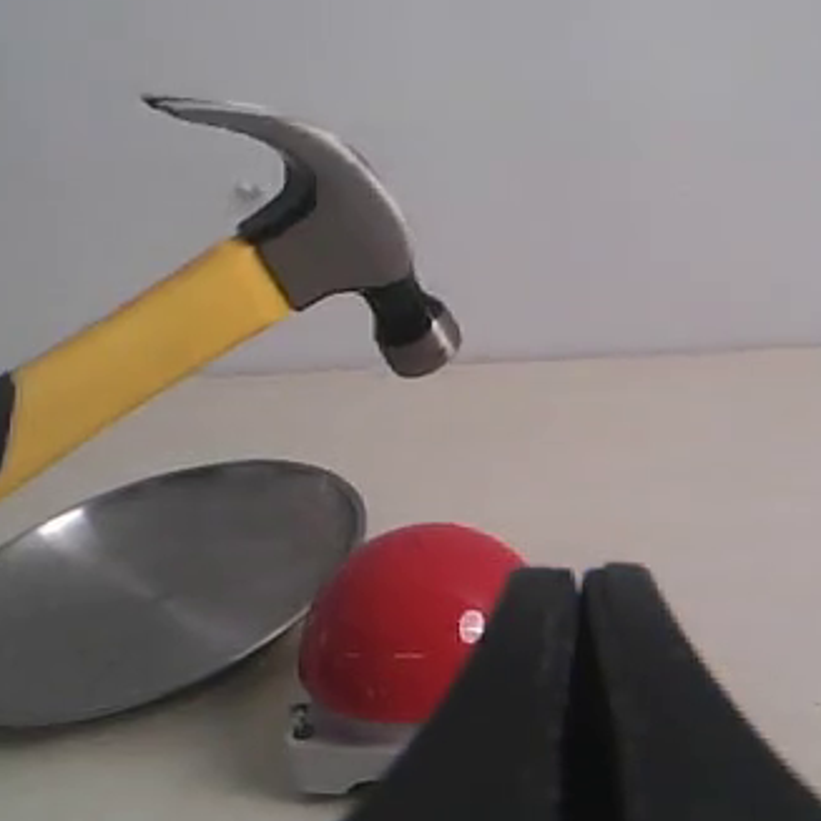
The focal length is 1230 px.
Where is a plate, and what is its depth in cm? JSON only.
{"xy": [139, 588], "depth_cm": 60.6}
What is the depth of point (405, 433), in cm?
72.5
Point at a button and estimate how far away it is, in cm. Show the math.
Pixel: (402, 623)
Edges: (294, 780), (459, 525)
Span in the image = √((459 - 294)² + (780 - 525)²) = 304 px
Actual span ≈ 10.7 cm
Depth = focal length · actual span / span in the image = 1230 · 10.7 / 304 = 43.3 cm
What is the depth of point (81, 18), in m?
0.78
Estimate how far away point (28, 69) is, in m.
0.81
